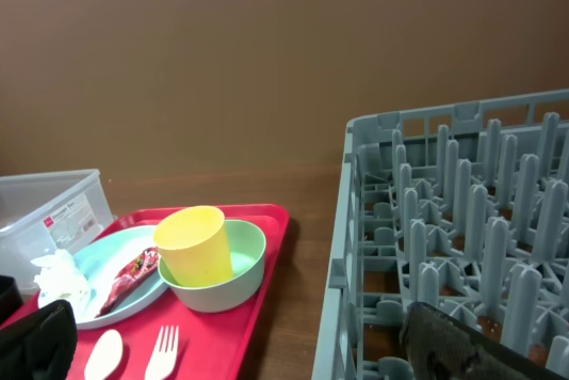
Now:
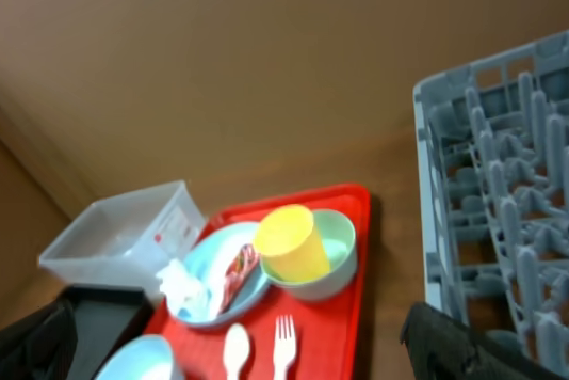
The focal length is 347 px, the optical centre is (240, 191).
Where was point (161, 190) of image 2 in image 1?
[70, 175]
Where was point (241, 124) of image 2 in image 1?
[176, 128]
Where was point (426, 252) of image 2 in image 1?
[332, 259]
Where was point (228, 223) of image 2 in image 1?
[138, 225]
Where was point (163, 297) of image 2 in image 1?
[36, 291]
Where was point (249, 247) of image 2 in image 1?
[153, 250]
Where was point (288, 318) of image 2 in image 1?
[174, 329]
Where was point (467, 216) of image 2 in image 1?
[377, 246]
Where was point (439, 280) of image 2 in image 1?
[341, 290]
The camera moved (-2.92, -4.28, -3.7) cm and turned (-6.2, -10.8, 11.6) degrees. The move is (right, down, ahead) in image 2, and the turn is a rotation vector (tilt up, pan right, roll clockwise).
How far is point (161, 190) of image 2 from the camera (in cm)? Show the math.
Same point in image 1: (70, 175)
Lens distortion: small
Corrected for the turn = (70, 175) rotated by (6.2, 10.8, -11.6) degrees = (141, 166)
Parallax in y = 166 - 190 = -24 px
Pixels from centre = 166 - 191 = -25 px
Depth = (focal length * move down - pixels from centre * move ahead) / parallax = (347 * (-4.28) - (-25) * (-3.7)) / (-24) = (-1485.16 - 92.5) / (-24) = -1577.66 / (-24) = 65.7 cm
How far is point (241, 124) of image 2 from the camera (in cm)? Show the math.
Same point in image 1: (176, 128)
Lens distortion: small
Corrected for the turn = (176, 128) rotated by (6.2, 10.8, -11.6) degrees = (226, 98)
Parallax in y = 98 - 124 = -26 px
Pixels from centre = 98 - 191 = -93 px
Depth = (focal length * move down - pixels from centre * move ahead) / parallax = (347 * (-4.28) - (-93) * (-3.7)) / (-26) = (-1485.16 - 344.1) / (-26) = -1829.26 / (-26) = 70.4 cm
